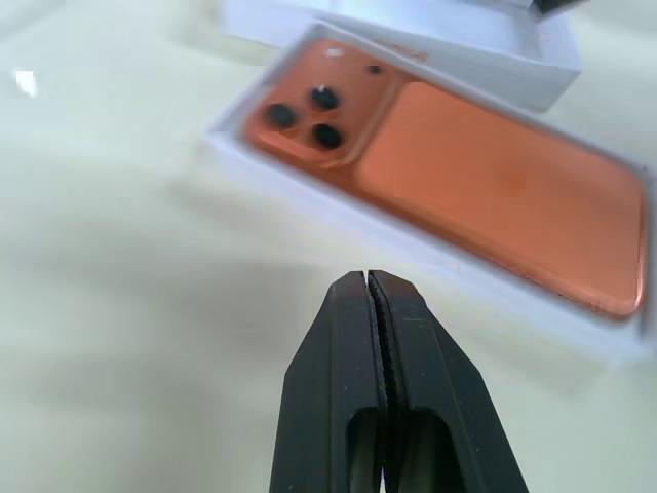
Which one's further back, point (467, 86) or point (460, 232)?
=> point (467, 86)
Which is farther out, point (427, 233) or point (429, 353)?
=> point (427, 233)
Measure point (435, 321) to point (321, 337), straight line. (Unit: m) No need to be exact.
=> about 0.02 metres
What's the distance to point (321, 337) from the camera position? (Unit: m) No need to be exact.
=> about 0.07 metres
